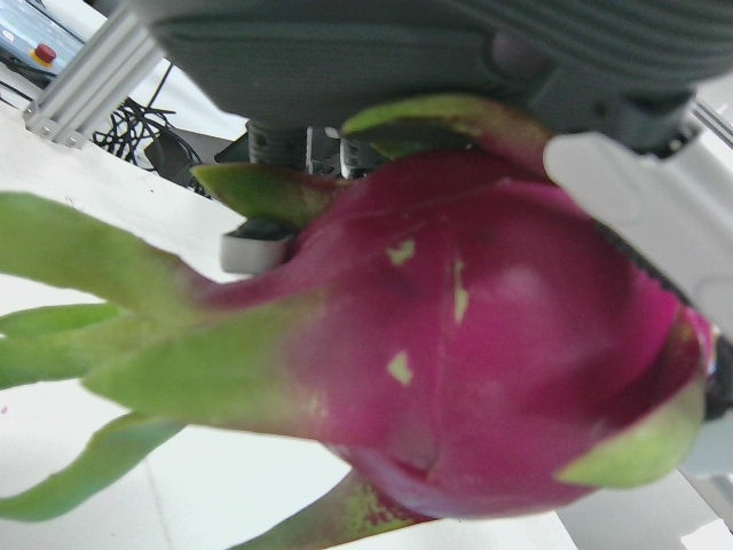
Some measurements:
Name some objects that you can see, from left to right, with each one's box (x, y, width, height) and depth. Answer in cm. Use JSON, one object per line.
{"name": "aluminum profile bar", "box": [24, 6, 140, 142], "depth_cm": 59.0}
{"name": "red emergency stop button", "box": [33, 44, 24, 20], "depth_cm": 80.1}

